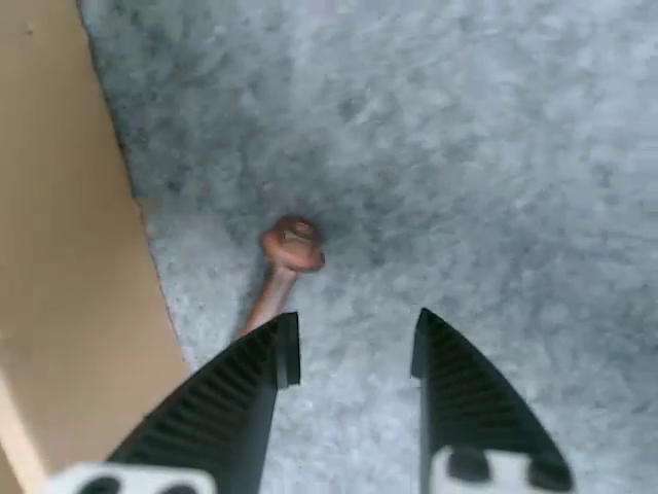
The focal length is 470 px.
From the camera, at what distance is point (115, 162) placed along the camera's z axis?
12.7 centimetres

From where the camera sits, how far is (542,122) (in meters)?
0.12

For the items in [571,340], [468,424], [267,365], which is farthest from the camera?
[571,340]

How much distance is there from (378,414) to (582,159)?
9.4 cm

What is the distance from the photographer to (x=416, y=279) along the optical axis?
13.1 cm

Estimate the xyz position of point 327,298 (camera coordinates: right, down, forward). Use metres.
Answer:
(0.002, 0.016, 0.133)

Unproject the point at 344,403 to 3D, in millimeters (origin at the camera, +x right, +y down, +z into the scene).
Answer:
(8, 51, 147)

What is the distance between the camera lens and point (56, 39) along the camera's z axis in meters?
0.11

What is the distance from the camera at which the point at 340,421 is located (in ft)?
0.49

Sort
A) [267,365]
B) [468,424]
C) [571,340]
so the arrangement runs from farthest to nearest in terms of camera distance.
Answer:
1. [571,340]
2. [267,365]
3. [468,424]

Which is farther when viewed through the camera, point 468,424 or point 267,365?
point 267,365

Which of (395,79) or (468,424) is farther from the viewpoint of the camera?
(395,79)

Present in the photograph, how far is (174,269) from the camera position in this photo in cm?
13.0

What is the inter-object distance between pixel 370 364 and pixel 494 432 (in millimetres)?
62

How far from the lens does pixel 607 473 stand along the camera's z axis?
0.16 metres

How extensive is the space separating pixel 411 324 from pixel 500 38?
0.256ft

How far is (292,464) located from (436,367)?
0.262ft

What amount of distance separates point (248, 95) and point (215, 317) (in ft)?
0.21

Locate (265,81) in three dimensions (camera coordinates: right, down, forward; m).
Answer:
(-0.013, -0.038, 0.111)

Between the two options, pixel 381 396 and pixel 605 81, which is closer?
pixel 605 81

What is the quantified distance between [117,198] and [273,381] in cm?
6.5

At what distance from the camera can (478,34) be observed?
0.11 m

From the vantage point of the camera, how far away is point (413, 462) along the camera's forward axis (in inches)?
6.14
